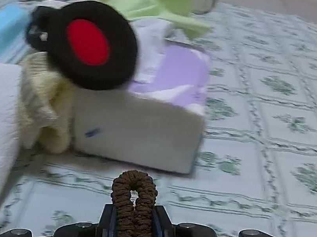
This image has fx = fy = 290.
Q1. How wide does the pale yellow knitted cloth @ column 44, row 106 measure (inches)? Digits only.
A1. 1.5

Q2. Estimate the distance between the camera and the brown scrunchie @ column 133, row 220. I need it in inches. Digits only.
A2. 5.3

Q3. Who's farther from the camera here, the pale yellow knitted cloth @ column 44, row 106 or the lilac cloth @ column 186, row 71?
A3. lilac cloth

